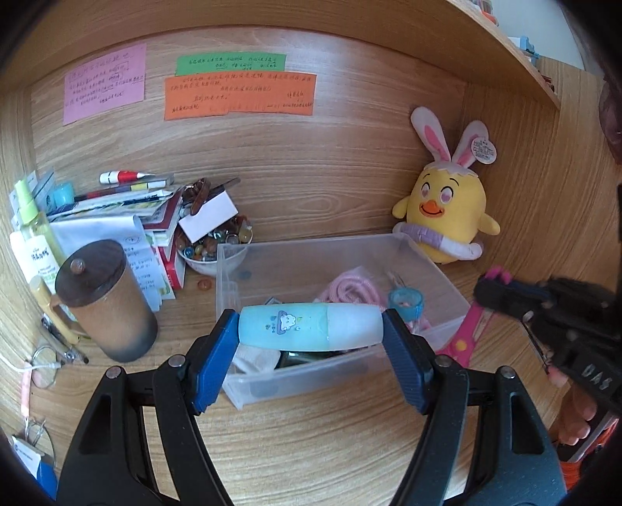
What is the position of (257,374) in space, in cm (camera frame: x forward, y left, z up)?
(15.0, 3.7, -8.6)

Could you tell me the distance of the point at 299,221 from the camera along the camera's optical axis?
1.335 feet

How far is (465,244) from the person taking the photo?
0.32 meters

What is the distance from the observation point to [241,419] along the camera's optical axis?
0.18 meters

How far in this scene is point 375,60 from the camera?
27.2 cm

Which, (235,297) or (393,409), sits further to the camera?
(235,297)

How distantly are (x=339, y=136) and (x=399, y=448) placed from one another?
411 mm

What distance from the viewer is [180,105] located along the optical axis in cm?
23.6

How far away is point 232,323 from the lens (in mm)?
104

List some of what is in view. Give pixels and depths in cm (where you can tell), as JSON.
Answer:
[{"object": "blue tape roll", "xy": [404, 300], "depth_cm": 23.2}, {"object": "yellow plush chick", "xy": [447, 210], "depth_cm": 33.0}, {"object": "lidded brown mug", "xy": [105, 300]}, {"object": "scissors", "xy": [469, 331]}, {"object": "clear plastic bin", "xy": [296, 249]}, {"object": "green spray bottle", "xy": [29, 210]}]

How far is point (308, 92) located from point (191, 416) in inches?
14.15

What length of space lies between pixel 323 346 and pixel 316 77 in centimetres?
33.4

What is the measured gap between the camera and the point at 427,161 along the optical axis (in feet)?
1.36

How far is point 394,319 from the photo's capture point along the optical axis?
103 mm

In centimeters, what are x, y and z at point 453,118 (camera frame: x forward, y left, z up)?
(36.5, -28.6, 26.8)

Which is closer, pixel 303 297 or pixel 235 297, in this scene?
pixel 235 297

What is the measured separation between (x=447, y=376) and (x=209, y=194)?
0.29 metres

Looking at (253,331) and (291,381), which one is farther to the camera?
(291,381)
